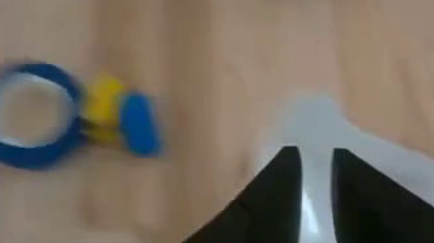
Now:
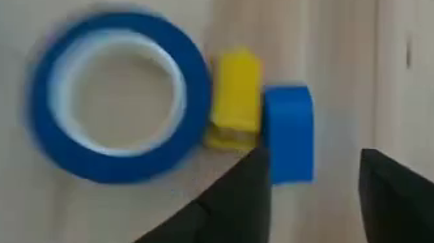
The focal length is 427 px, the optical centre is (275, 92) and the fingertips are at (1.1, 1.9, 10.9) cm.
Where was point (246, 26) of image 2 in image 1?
[115, 64]
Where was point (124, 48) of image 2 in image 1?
[30, 86]
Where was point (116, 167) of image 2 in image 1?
[30, 153]
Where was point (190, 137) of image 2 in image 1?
[73, 132]
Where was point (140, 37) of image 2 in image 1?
[37, 77]
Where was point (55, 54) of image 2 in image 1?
out of view
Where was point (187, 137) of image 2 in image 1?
[72, 132]
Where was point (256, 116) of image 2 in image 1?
[118, 115]
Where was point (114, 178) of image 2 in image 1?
[30, 162]
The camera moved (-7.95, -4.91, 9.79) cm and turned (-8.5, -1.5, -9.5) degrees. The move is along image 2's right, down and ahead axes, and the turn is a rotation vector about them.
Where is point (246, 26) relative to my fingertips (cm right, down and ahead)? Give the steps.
Match in image 1: (115, 64)
Lens distortion: small
Corrected for the turn = (115, 64) rotated by (8.5, 1.5, 9.5) degrees = (136, -26)
Parallax in x = 136 - 246 = -110 px
Pixels from centre = 136 - 275 = -139 px
Depth = (focal length × move right - pixels from centre × move ahead) / parallax = (427 × (-7.95) - (-139) × 9.79) / (-110) = (-3394.65 - (-1360.81)) / (-110) = -2033.84 / (-110) = 18.5 cm
Right of the camera = (x - centre x) × depth / focal length = (246 - 275) × 18.5 / 427 = -1.3 cm
Down from the camera = (y - centre y) × depth / focal length = (26 - 92) × 18.5 / 427 = -2.9 cm
Offset = (right, down, depth) - fingertips = (-1.3, -2.9, 18.5) - (1.1, 1.9, 10.9) = (-2.4, -4.8, 7.6) cm
Would closing now pinch that exact spot? no
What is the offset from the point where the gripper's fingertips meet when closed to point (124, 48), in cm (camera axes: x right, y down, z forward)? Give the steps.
Match in image 1: (30, 86)
Lens distortion: small
Corrected for the turn = (30, 86) rotated by (8.5, 1.5, 9.5) degrees = (49, -17)
Parallax in x = 49 - 124 = -75 px
Pixels from centre = 49 - 275 = -226 px
Depth = (focal length × move right - pixels from centre × move ahead) / parallax = (427 × (-7.95) - (-226) × 9.79) / (-75) = (-3394.65 - (-2212.54)) / (-75) = -1182.11 / (-75) = 15.8 cm
Right of the camera = (x - centre x) × depth / focal length = (124 - 275) × 15.8 / 427 = -5.6 cm
Down from the camera = (y - centre y) × depth / focal length = (48 - 92) × 15.8 / 427 = -1.6 cm
Offset = (right, down, depth) - fingertips = (-5.6, -1.6, 15.8) - (1.1, 1.9, 10.9) = (-6.7, -3.5, 4.9) cm
Would closing now pinch that exact spot? no
